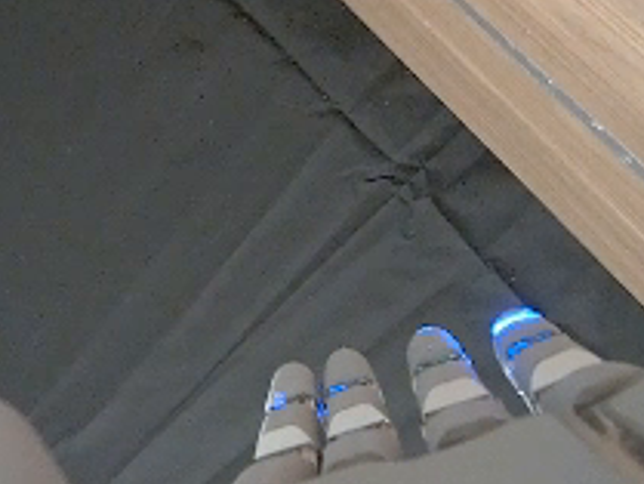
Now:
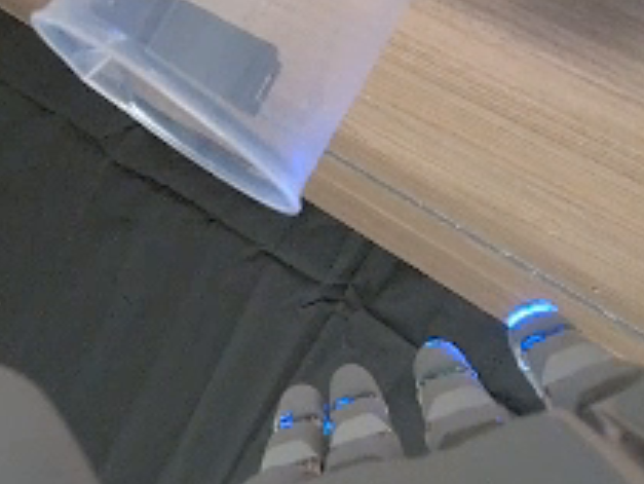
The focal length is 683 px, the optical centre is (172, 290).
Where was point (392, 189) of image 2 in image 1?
[484, 24]
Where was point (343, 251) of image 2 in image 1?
[426, 128]
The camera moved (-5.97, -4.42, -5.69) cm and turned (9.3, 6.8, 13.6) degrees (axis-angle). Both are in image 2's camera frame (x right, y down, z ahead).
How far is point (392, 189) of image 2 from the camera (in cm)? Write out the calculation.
Same point in image 1: (484, 24)
Lens distortion: small, but non-square pixels can throw off triangulation
Estimated depth ≈ 51.7 cm
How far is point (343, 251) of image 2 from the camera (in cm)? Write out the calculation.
Same point in image 1: (426, 128)
Lens distortion: small, but non-square pixels can throw off triangulation
Estimated depth ≈ 85.5 cm
